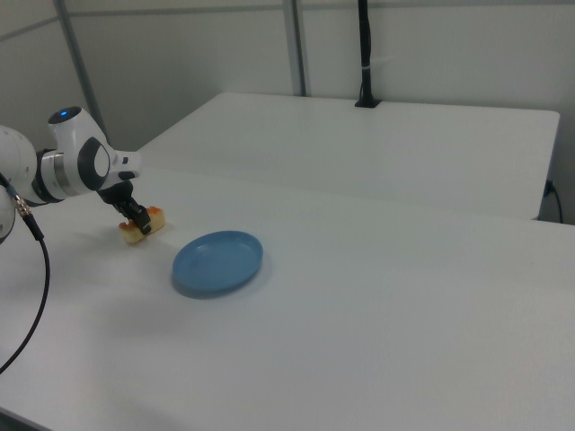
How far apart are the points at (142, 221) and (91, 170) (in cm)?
25.3
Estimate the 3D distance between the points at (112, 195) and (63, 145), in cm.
18.6
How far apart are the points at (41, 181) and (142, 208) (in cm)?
24.7
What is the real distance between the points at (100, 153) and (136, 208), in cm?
19.4
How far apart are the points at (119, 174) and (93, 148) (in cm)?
10.9
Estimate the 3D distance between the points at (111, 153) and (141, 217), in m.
0.168
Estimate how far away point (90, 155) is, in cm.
105.6
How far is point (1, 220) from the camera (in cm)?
68.3
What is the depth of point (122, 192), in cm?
122.0
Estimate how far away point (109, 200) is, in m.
1.223
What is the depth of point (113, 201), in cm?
122.5
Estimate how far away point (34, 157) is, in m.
0.862
